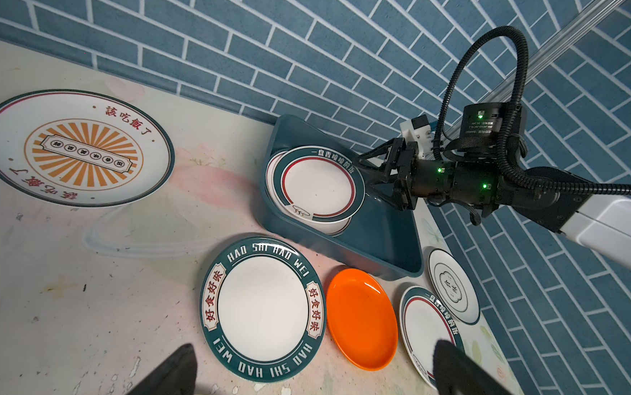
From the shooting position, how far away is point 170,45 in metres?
0.425

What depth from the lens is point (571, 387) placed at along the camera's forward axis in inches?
21.11

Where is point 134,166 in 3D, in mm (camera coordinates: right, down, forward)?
(-256, -41, 343)

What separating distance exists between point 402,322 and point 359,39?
0.521 m

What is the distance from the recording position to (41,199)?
0.260m

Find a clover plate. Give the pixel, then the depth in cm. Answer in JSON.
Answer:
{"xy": [453, 287], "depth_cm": 61.9}

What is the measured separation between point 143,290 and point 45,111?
25.9 centimetres

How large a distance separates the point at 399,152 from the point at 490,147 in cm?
11.3

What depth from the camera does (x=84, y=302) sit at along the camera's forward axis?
24.0cm

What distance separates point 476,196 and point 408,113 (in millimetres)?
449

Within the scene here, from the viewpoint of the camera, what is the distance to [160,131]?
37.9 cm

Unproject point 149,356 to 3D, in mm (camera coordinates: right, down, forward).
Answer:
(-174, 156, 243)

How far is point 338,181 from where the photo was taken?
1.570ft

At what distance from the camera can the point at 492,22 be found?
0.552 meters

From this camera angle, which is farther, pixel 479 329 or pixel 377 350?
pixel 479 329

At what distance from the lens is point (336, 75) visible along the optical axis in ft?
1.804

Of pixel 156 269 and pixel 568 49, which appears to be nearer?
pixel 156 269

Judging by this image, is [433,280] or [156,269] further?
[433,280]
